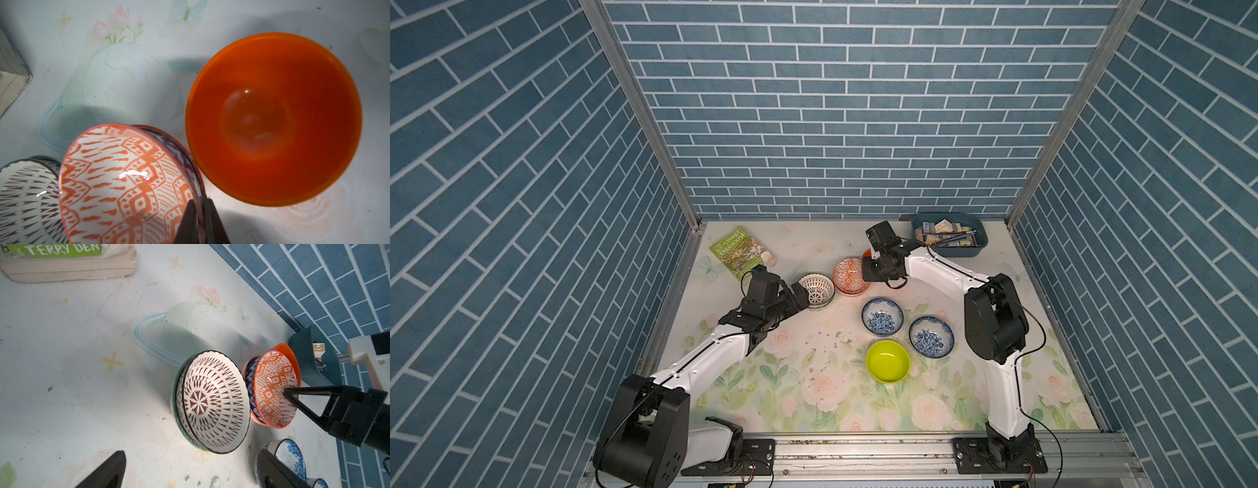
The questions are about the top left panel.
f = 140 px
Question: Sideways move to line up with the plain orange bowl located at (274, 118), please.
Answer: Right 7.6 centimeters.

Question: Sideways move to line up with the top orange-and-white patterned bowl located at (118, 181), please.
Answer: Left 7.7 centimeters.

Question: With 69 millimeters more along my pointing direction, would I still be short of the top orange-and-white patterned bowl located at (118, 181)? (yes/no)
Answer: No.

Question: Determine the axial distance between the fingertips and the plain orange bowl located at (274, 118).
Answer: 6.3 centimeters.

